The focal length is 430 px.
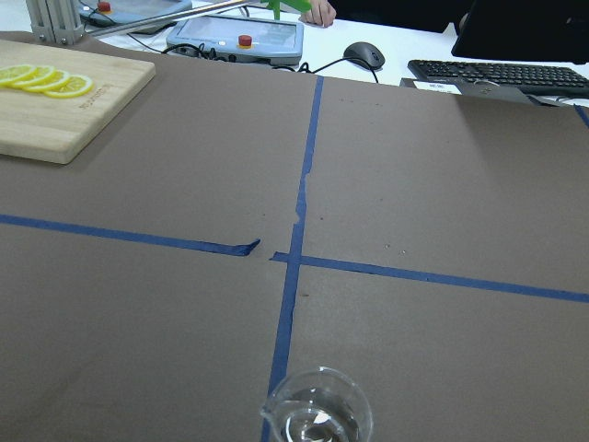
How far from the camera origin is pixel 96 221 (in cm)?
37.1

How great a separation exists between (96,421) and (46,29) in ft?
1.968

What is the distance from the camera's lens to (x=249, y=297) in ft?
1.065

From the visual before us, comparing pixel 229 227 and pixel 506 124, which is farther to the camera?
pixel 506 124

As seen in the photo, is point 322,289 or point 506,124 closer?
point 322,289

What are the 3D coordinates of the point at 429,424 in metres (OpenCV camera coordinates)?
(0.083, 0.128, 0.265)

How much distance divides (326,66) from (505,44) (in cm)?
38.8

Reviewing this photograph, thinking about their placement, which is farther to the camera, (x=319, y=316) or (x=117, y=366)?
(x=319, y=316)

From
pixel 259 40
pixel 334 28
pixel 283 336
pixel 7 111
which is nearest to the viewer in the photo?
pixel 283 336

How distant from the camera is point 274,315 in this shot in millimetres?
315

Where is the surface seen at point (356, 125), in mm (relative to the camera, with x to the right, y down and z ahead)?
(79, -122, 552)

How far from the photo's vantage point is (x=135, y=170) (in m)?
0.432

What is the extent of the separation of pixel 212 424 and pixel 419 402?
0.431ft

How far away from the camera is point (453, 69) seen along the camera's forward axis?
3.213ft

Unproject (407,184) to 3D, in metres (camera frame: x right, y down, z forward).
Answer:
(0.121, -0.038, 0.462)

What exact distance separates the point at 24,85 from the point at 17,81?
0.011 metres

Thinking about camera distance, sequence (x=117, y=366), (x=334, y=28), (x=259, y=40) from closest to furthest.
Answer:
(x=117, y=366) < (x=259, y=40) < (x=334, y=28)

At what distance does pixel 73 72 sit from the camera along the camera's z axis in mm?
542

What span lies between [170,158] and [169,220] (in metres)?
0.099

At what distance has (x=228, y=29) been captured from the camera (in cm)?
99.2

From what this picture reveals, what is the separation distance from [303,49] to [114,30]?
1.380 feet

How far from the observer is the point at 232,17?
1.056 m

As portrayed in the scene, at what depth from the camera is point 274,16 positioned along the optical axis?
42.77 inches
